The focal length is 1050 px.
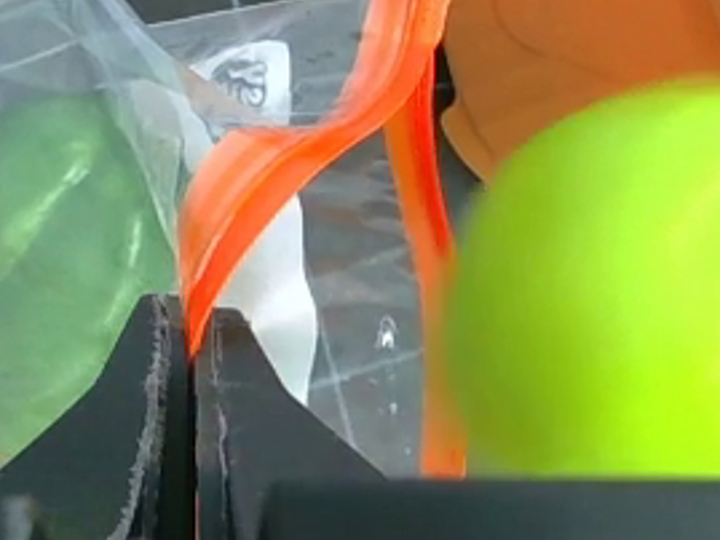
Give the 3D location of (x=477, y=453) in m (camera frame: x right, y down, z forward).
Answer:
(0.016, 0.026, 0.156)

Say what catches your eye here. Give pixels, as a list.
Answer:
- zipper (279,153)

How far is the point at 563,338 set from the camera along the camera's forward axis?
0.471 ft

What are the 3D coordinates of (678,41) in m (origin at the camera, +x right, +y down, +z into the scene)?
(0.101, -0.074, 0.347)

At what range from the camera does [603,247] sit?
0.14 m

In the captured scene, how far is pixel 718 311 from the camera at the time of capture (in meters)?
0.14

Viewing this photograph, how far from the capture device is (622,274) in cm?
14.1

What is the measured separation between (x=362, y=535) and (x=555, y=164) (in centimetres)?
12.7

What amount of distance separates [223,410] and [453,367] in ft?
0.21

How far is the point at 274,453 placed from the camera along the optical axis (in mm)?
91

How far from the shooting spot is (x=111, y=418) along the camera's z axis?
9.9cm

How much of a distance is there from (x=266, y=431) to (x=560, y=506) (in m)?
0.06

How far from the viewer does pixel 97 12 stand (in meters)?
0.39

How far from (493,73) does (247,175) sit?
0.973 feet

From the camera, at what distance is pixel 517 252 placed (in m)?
0.15
